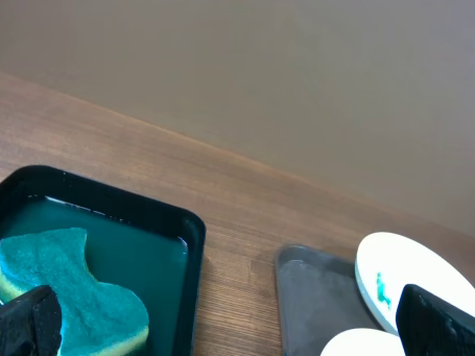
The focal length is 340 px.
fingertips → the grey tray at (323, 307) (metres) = 0.300
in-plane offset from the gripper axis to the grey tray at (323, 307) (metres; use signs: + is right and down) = 0.100, 0.205
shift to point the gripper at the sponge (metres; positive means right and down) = -0.080, 0.110
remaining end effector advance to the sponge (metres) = 0.084
